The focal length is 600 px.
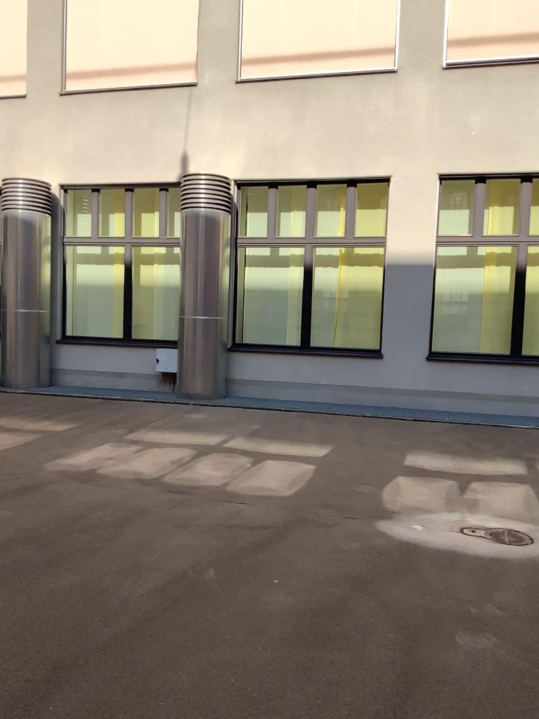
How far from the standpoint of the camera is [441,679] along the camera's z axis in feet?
8.06

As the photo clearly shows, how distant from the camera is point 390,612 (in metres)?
3.04

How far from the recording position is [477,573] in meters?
3.61

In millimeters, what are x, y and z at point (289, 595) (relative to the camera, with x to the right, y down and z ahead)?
(99, 1272, 3186)

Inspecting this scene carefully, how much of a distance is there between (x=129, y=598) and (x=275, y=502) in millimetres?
1891

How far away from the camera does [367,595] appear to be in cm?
323

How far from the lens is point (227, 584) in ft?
10.8

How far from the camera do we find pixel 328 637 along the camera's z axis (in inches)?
109

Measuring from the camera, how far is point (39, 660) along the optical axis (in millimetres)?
2459

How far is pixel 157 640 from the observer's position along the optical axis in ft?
8.75

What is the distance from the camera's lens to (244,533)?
161 inches

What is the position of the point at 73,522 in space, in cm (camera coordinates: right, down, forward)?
(-136, 113, 409)

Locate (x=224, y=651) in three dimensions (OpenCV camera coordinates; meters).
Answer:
(-0.20, 1.28, 2.60)

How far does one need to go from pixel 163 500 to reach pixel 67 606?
5.77 ft
